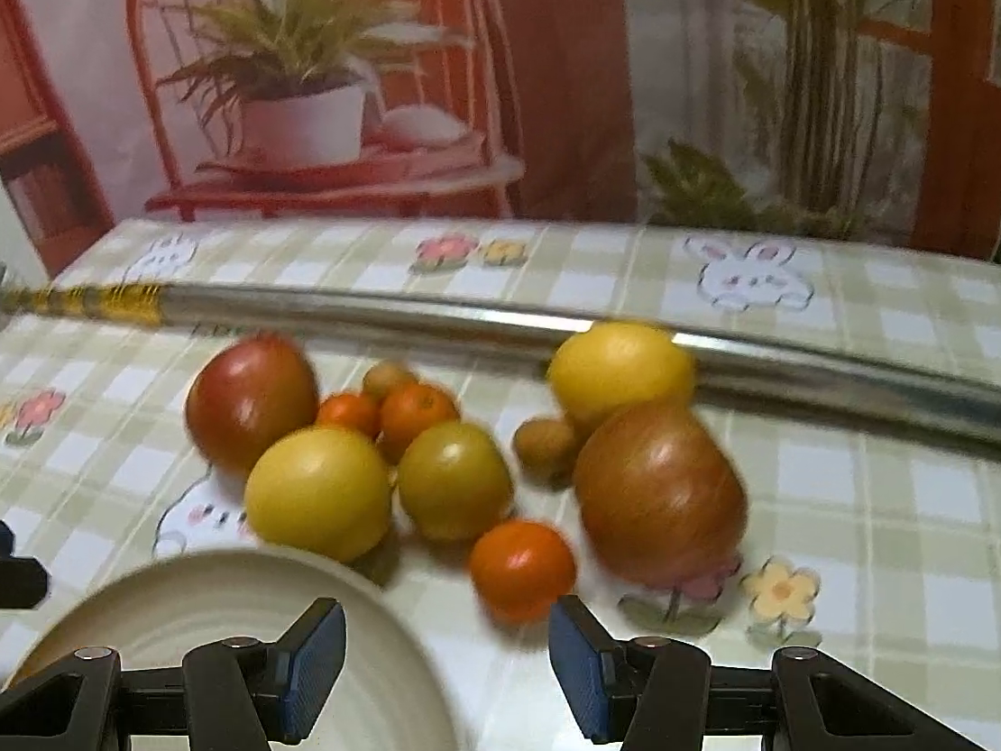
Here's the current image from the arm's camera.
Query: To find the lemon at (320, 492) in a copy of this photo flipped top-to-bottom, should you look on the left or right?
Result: Left.
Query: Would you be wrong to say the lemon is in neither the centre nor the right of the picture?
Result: No.
